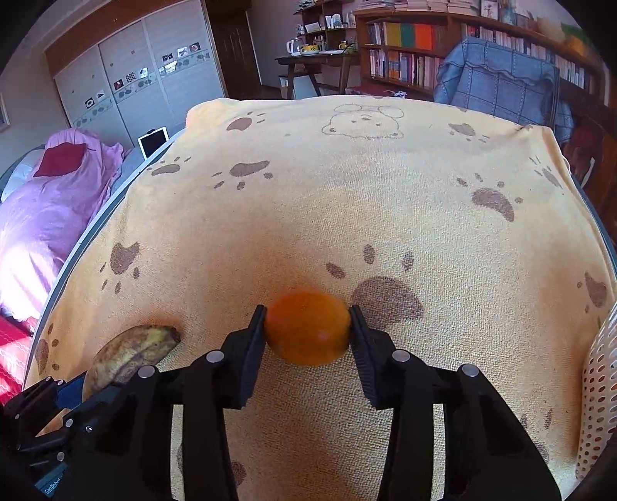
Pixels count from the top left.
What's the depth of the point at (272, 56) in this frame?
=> 310.8 cm
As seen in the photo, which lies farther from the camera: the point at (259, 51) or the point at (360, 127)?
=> the point at (259, 51)
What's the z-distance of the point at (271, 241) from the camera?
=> 16.7 cm
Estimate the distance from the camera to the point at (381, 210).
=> 17.1 cm
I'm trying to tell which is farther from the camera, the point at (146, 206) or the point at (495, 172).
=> the point at (146, 206)
